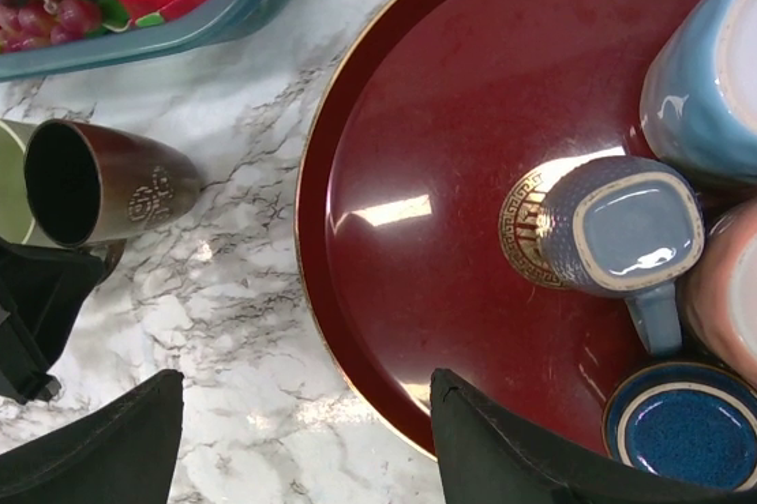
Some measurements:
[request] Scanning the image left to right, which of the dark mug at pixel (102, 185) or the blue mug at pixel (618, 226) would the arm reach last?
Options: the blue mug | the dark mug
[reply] the blue mug
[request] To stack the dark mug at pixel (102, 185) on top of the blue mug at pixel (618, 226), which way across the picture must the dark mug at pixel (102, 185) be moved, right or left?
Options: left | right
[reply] right
